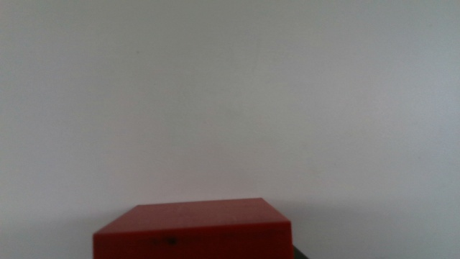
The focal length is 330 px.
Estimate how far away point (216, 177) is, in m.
0.113
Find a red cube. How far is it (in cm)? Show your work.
Position in the image: (192, 230)
Edges: (101, 228), (291, 228)
Apparent size = 291 - 101 = 190 px
Real size ≈ 4.9 cm
Distance from the camera = focal length * real size / apparent size = 330 * 4.9 / 190 = 8.5 cm
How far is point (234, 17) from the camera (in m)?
0.120
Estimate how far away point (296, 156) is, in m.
0.112
